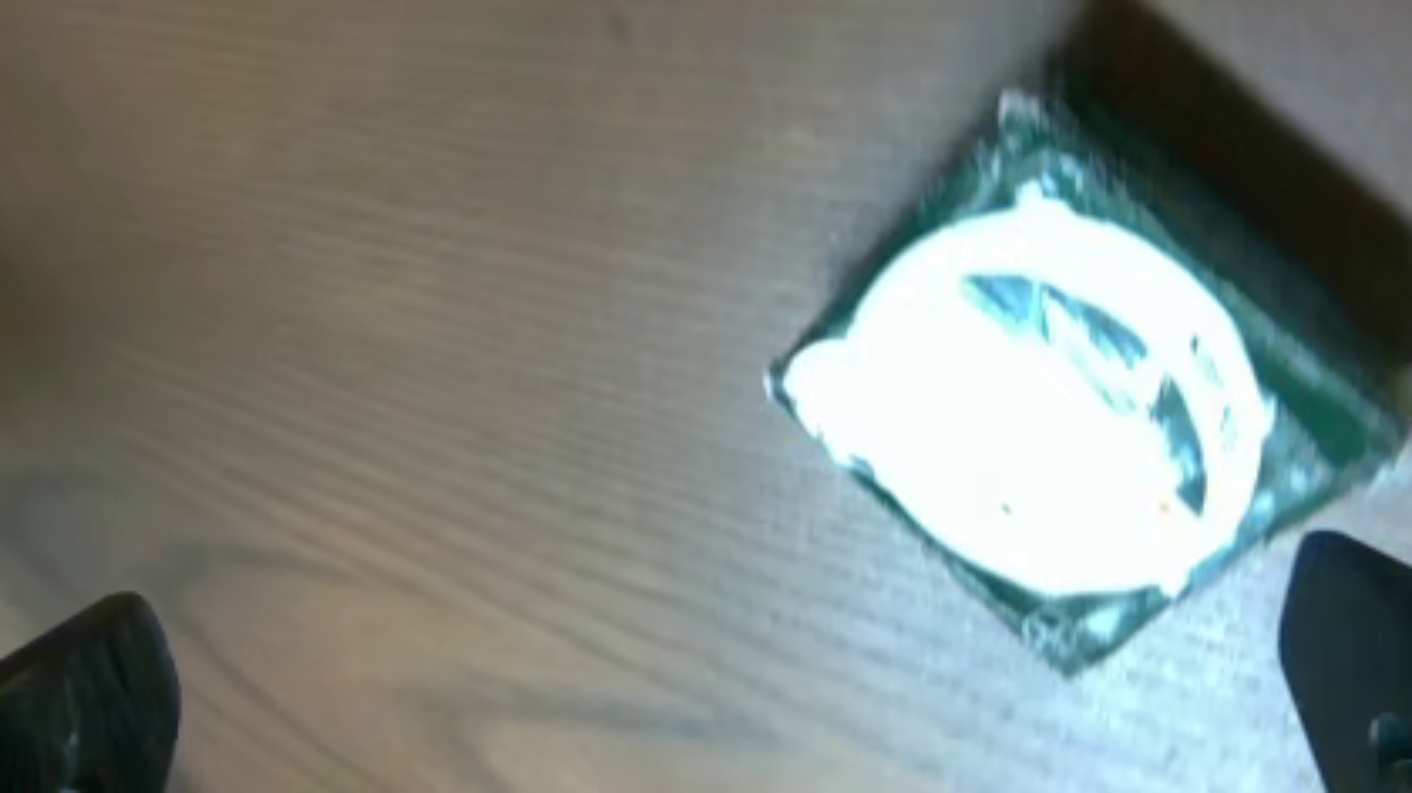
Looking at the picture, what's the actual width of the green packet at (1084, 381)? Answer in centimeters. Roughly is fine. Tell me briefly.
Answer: Edge to edge, the green packet at (1084, 381) spans 6 cm.
